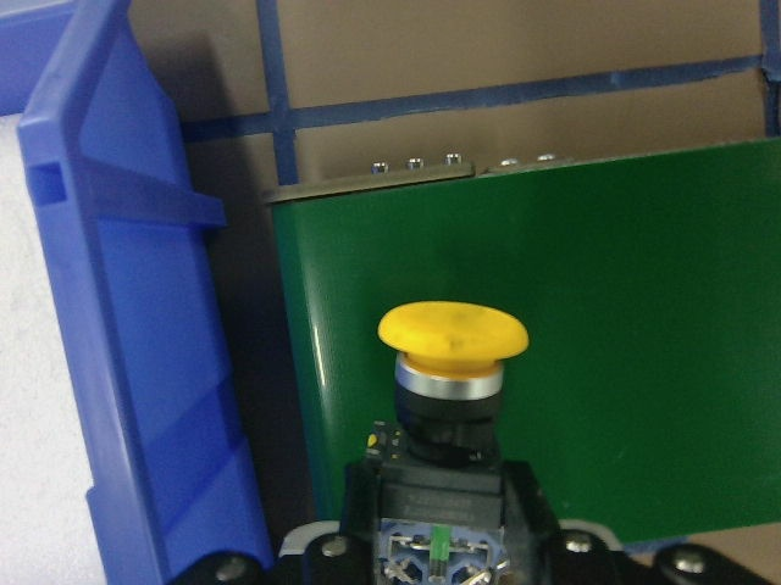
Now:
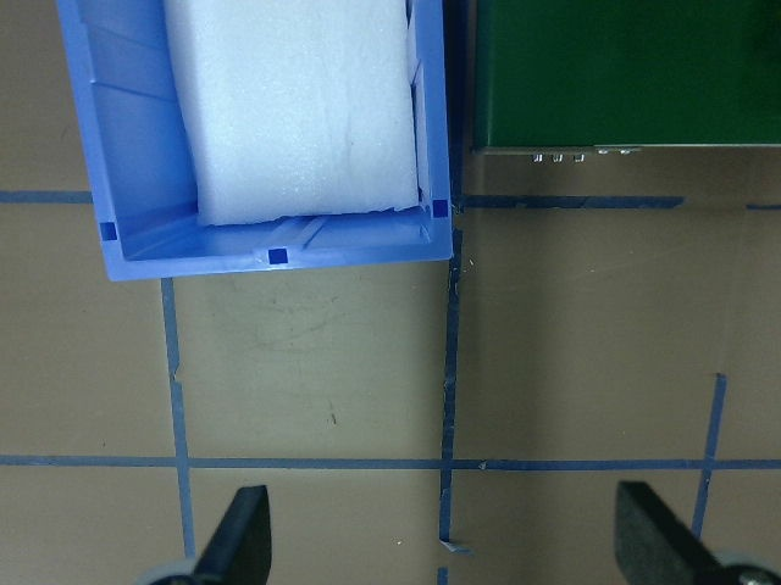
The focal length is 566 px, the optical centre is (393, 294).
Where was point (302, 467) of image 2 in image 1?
out of view
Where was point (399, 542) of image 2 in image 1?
out of view
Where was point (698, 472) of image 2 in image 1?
out of view
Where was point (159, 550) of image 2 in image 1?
out of view
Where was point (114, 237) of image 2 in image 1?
out of view
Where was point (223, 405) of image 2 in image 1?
out of view
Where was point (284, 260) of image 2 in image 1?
out of view
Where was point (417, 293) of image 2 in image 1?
out of view
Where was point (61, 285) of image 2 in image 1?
out of view
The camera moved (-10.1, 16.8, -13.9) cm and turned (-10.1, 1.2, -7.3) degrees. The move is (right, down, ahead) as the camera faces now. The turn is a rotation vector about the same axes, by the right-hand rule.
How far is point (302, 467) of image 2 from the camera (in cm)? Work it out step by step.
In image 1: out of view, so can't triangulate
Depth: about 51.8 cm
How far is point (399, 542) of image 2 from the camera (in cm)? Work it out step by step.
In image 1: out of view, so can't triangulate
Depth: about 53.8 cm
